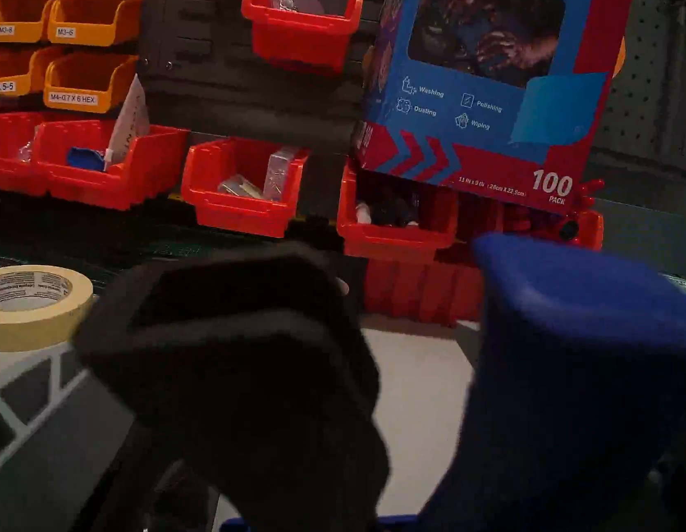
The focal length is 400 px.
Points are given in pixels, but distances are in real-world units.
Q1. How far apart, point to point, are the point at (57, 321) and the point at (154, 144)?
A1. 18.8 centimetres or so.

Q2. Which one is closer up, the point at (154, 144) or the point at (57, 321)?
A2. Going with the point at (57, 321).

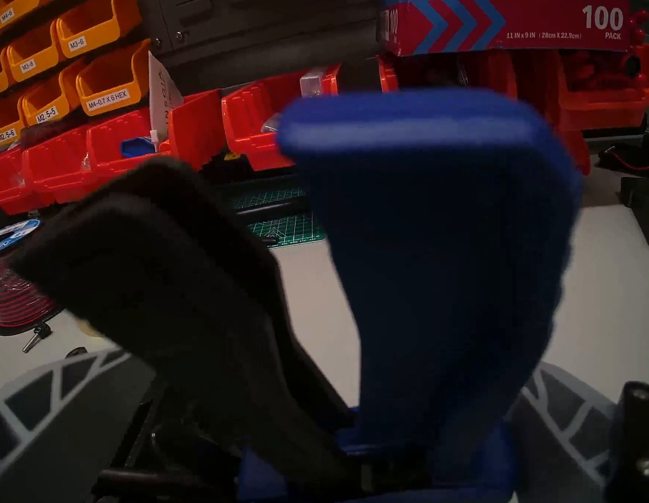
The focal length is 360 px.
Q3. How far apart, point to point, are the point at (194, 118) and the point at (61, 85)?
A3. 21.6 centimetres or so.

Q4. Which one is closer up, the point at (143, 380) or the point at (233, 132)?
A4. Going with the point at (143, 380).

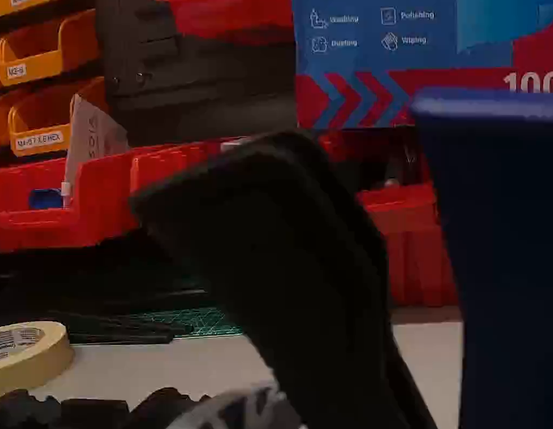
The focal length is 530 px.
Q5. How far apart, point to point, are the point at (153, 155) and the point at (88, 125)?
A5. 10.9 centimetres or so.

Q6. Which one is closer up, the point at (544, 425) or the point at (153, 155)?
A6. Going with the point at (544, 425).

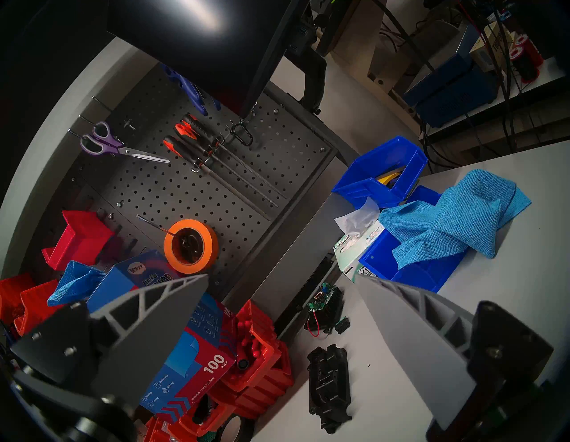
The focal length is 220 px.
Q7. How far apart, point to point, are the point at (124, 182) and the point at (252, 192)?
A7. 31.3 centimetres or so.

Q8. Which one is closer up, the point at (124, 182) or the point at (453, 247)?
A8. Going with the point at (453, 247).

